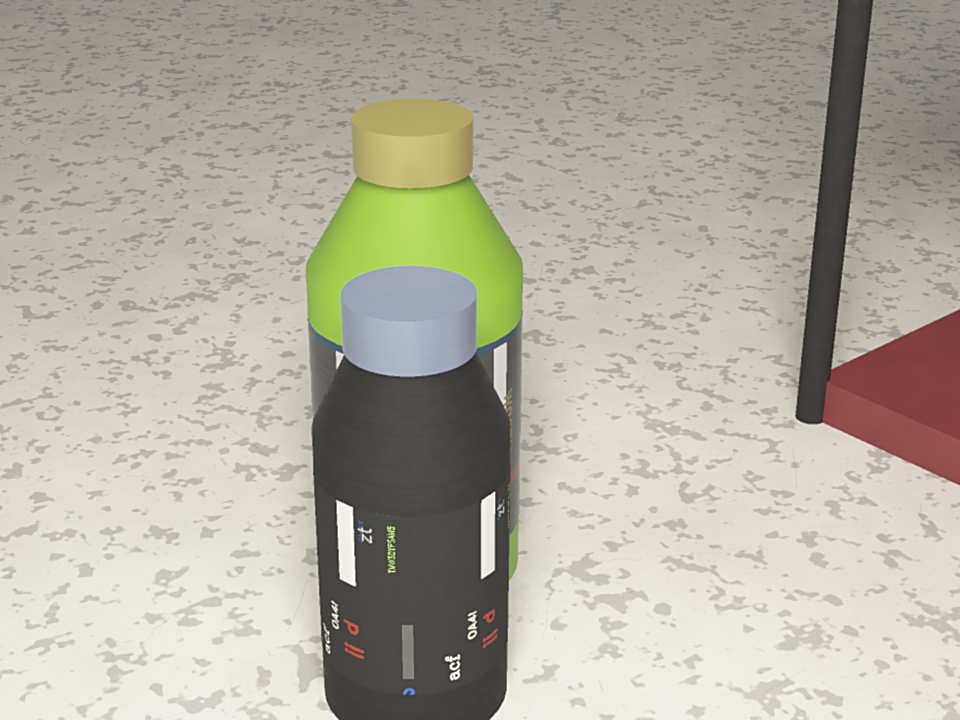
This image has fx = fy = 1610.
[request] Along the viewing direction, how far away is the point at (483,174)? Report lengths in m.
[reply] 0.732 metres
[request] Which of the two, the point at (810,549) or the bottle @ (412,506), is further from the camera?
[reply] the point at (810,549)
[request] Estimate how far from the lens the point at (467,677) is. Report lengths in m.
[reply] 0.377 metres
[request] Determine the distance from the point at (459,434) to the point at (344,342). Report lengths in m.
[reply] 0.032 metres
